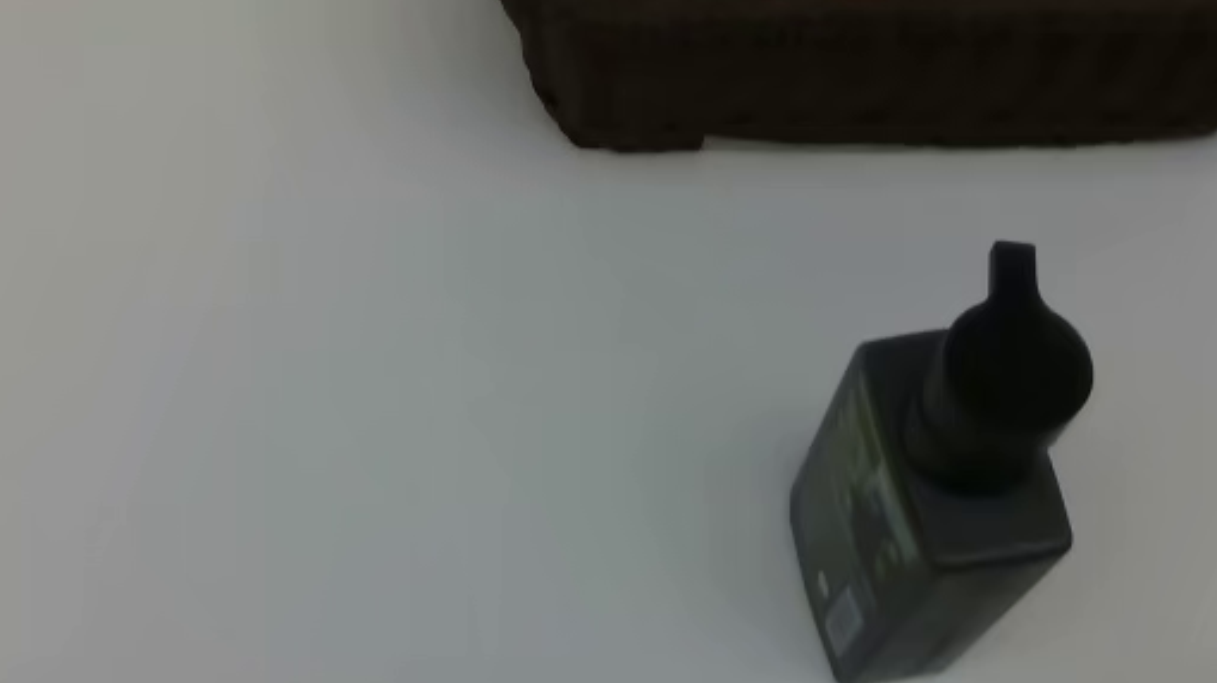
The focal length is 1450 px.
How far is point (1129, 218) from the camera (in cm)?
49.6
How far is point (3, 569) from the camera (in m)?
0.431
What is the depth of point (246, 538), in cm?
43.7
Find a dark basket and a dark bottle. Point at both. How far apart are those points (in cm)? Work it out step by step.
Dark basket: at (1032, 17), depth ≈ 39.9 cm
Dark bottle: at (927, 500), depth ≈ 33.0 cm
Gap in the image plane ≈ 13.7 cm
Depth gap = 39.9 - 33.0 = 6.9 cm
Distance = sqrt(gap in the image plane^2 + depth gap^2) = sqrt(13.7^2 + 6.9^2) = 15.3 cm
